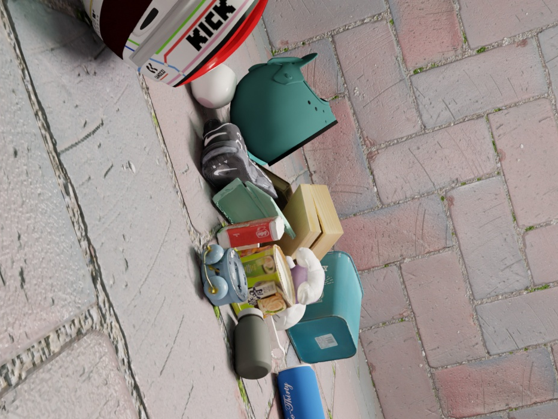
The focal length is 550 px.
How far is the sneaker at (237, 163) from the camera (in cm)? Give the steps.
Opposite edges: (227, 122), (274, 198)
Real size parallel to the image plane ≈ 18.2 cm
Apparent size = sqrt((274 - 227)^2 + (198 - 122)^2) = 89 px
Depth = focal length * real size / apparent size = 550 * 18.2 / 89 = 112.5 cm
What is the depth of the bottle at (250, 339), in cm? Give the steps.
Opposite edges: (250, 307), (254, 379)
Real size parallel to the image plane ≈ 11.9 cm
Apparent size = sqrt((254 - 250)^2 + (379 - 307)^2) = 72 px
Depth = focal length * real size / apparent size = 550 * 11.9 / 72 = 90.9 cm
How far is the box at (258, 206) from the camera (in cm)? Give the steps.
Opposite edges: (212, 197), (294, 238)
Real size parallel to the image plane ≈ 18.0 cm
Apparent size = sqrt((294 - 212)^2 + (238 - 197)^2) = 92 px
Depth = focal length * real size / apparent size = 550 * 18.0 / 92 = 107.6 cm
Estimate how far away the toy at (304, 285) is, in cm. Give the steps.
Opposite edges: (307, 248), (287, 329)
Real size parallel to the image plane ≈ 17.4 cm
Apparent size = sqrt((307 - 287)^2 + (329 - 248)^2) = 83 px
Depth = focal length * real size / apparent size = 550 * 17.4 / 83 = 115.3 cm
